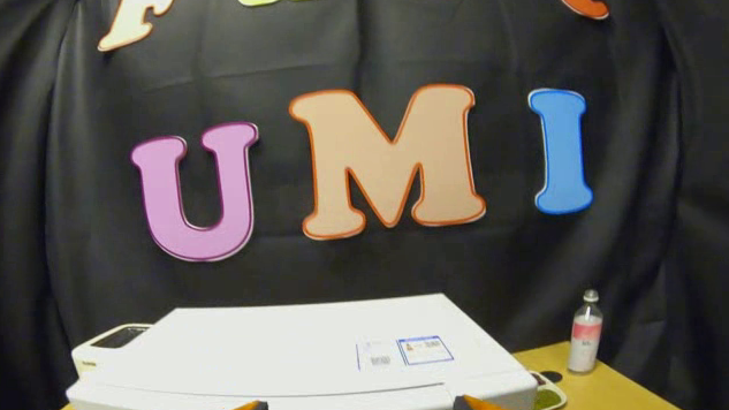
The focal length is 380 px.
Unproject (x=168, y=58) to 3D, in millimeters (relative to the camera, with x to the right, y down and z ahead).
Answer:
(-427, -386, 679)

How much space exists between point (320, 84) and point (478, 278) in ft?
1.677

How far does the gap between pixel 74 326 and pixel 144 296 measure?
0.840ft

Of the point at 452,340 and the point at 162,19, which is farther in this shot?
the point at 162,19

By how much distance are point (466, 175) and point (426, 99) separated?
0.177 metres

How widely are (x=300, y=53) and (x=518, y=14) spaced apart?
0.490m

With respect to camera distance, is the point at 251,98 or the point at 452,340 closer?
the point at 452,340

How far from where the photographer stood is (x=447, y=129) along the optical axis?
2.162 ft

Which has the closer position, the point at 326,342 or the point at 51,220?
the point at 326,342

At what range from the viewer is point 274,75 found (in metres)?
0.670

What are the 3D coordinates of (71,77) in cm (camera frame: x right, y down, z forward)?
(-73.7, -40.2, 66.8)

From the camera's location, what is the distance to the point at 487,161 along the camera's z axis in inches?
26.21

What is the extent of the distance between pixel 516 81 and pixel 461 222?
351 mm

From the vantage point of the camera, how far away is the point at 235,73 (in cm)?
67.3

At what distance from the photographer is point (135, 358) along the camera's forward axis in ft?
0.934

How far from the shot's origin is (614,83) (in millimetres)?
679

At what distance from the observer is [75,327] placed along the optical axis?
2.093 ft

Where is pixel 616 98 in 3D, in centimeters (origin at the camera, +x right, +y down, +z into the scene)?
(58.3, -29.9, 67.7)

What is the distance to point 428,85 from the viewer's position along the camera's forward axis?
66.3 centimetres

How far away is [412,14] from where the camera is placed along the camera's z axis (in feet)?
2.245

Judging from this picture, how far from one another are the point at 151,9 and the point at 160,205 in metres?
0.581
